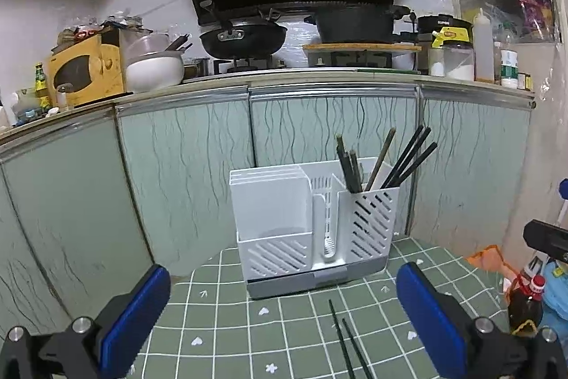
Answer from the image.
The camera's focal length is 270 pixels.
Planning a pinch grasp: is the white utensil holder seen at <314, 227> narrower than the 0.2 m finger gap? No
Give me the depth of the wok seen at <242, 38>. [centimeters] About 78.3 cm from the camera.
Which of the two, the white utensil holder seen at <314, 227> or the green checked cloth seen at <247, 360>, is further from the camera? The white utensil holder.
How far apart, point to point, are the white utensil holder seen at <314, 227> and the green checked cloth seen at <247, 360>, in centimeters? 20.5 cm or so.
